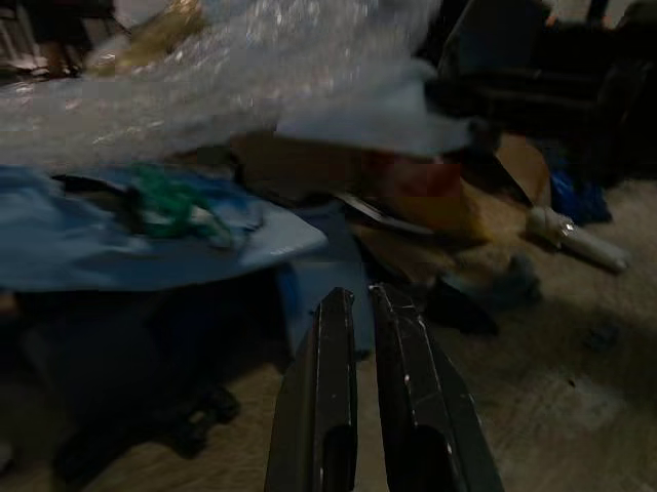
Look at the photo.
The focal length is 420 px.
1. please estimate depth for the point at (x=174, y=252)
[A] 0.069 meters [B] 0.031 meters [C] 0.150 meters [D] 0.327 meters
C
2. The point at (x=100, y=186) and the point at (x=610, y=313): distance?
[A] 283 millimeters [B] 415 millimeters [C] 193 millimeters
A
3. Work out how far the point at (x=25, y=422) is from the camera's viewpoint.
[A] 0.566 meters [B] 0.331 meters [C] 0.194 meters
C
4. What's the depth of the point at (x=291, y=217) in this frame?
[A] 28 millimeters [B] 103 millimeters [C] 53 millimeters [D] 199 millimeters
D
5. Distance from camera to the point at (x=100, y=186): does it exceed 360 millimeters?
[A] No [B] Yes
A
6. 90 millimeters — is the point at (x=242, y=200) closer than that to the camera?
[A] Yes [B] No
B
